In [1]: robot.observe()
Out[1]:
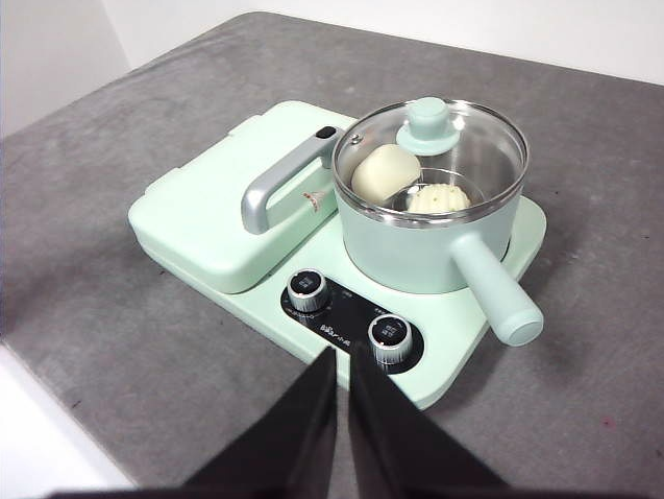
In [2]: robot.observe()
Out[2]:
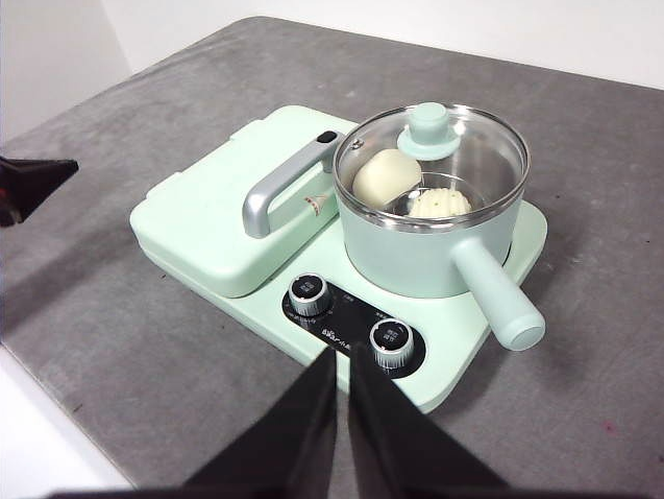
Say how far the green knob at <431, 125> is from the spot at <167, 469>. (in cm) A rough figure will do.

34 cm

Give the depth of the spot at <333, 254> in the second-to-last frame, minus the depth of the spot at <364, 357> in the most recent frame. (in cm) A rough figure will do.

33 cm

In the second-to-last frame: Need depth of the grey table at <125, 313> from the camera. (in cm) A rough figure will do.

50 cm

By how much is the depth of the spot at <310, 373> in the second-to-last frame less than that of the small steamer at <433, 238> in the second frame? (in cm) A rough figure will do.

24 cm

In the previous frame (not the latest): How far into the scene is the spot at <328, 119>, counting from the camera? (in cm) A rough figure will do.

53 cm

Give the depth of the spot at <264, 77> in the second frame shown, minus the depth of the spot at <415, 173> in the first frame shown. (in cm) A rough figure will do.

42 cm

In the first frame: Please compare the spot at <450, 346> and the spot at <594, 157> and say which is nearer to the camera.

the spot at <450, 346>

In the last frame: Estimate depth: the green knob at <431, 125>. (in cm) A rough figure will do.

35 cm

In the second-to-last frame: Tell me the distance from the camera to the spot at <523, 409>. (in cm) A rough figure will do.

37 cm

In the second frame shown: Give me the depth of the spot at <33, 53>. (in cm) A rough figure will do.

131 cm

